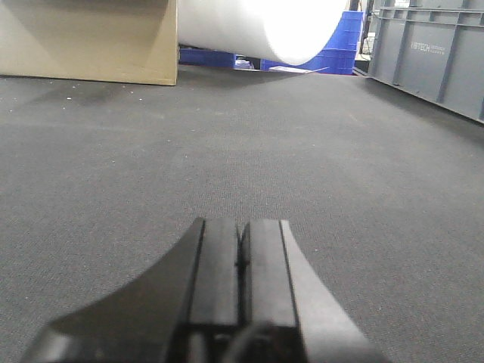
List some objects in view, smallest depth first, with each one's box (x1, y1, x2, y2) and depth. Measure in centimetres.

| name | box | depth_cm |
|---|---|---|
| cardboard box | [0, 0, 178, 85] | 93.3 |
| gray plastic crate | [369, 0, 484, 122] | 93.4 |
| white cylindrical roll | [178, 0, 347, 65] | 109.5 |
| blue plastic crate | [178, 48, 236, 68] | 130.1 |
| blue plastic crate | [324, 11, 364, 50] | 148.7 |
| blue plastic crate | [261, 49, 356, 75] | 151.7 |

